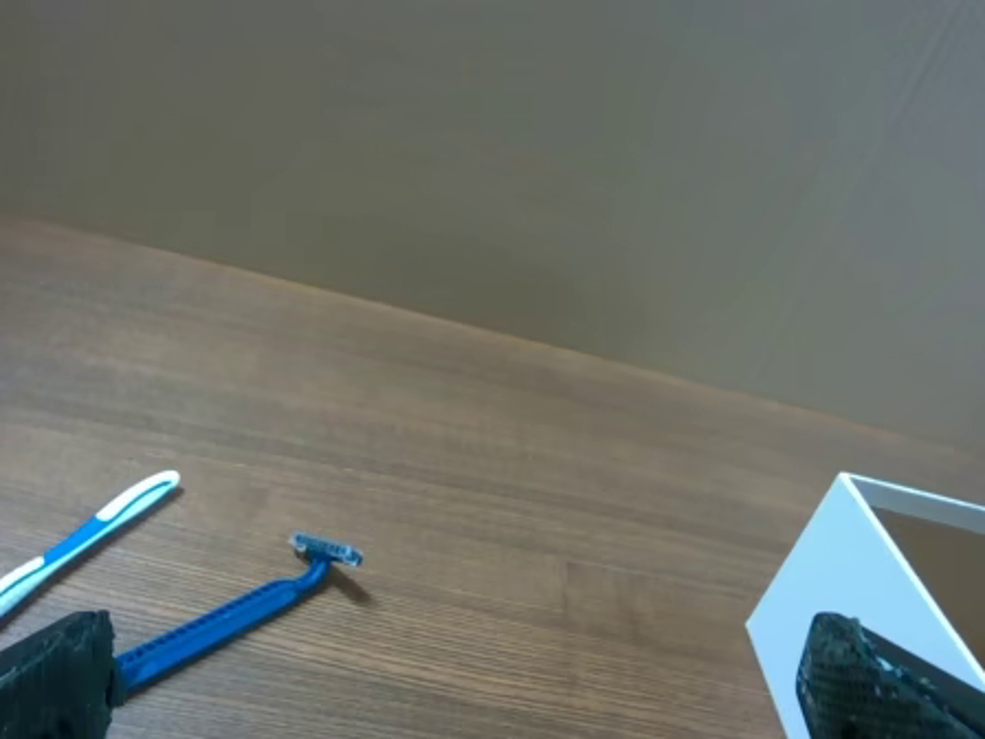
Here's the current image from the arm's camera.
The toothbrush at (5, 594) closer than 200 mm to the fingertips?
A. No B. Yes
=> A. No
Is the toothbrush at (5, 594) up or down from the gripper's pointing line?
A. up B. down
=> B. down
